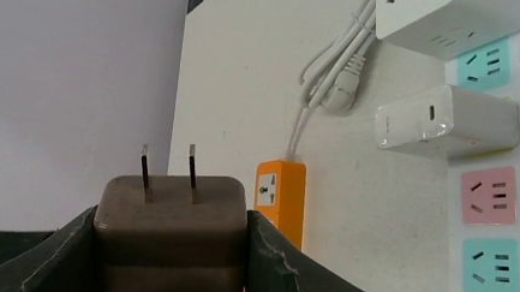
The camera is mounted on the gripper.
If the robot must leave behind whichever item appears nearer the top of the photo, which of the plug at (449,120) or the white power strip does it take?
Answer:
the white power strip
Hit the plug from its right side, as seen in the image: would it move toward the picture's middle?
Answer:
yes
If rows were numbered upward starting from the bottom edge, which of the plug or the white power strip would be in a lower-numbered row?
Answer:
the white power strip
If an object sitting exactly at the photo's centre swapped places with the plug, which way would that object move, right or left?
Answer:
right
